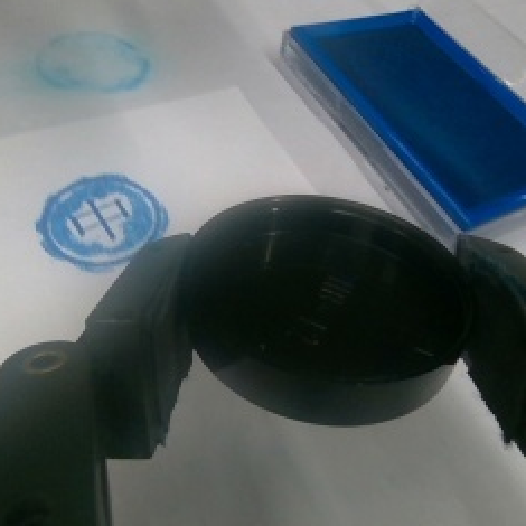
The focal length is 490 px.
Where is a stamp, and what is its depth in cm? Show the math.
Pixel: (104, 218)
Edges: (53, 256), (142, 188)
Span in pixels = √((142 - 53)² + (256 - 188)²) = 112 px
Actual span ≈ 4.0 cm
Distance from the camera = focal length × actual span / span in pixels = 490 × 4.0 / 112 = 17.5 cm
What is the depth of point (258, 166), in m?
0.20
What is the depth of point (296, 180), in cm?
19.7
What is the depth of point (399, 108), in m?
0.21
